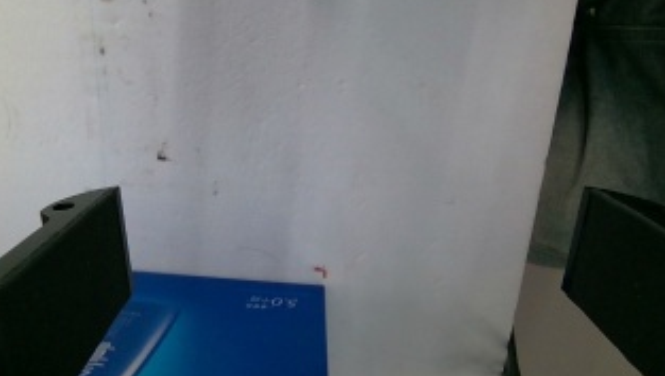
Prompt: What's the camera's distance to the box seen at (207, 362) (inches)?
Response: 9.3

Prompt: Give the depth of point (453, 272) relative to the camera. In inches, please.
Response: 13.3

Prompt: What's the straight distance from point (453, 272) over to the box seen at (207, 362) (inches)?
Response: 7.3

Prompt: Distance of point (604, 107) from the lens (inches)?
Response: 16.0

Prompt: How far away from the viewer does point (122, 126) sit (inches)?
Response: 11.7

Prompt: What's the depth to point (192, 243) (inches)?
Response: 12.7

